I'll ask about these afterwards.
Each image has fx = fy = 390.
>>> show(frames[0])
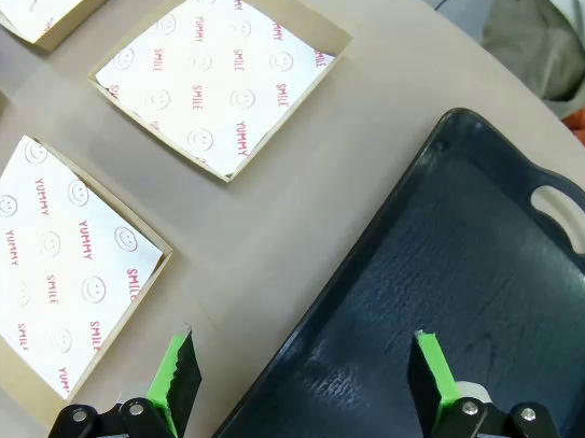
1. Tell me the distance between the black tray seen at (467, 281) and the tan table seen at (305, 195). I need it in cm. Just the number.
13.2
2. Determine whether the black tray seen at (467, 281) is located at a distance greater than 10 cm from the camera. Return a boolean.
true
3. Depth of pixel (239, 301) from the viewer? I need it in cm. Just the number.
24.1
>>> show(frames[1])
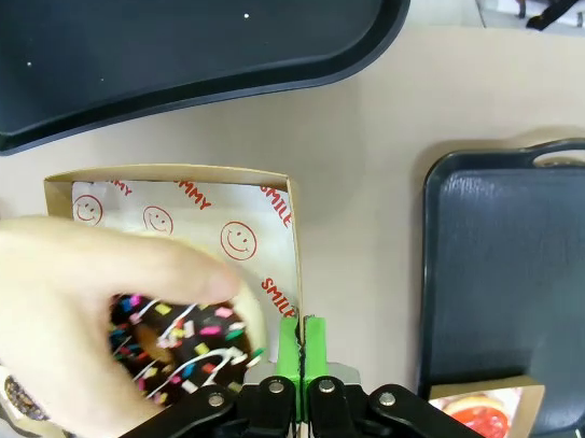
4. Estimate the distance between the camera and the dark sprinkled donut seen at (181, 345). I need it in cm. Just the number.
16.5
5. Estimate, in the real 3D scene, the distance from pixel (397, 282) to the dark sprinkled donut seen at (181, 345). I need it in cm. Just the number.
22.9
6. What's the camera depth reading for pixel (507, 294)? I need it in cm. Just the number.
32.8
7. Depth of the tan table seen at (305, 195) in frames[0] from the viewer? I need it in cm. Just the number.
26.2
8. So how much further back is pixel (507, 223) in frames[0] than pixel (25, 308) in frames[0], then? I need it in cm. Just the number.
5.6
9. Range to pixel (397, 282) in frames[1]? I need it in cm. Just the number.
34.2
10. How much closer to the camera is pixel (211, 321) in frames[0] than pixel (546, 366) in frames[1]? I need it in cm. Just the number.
11.0
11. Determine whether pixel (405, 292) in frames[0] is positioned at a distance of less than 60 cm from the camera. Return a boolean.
true
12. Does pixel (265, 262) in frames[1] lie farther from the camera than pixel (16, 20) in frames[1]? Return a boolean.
false
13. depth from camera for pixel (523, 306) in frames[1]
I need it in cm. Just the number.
32.8
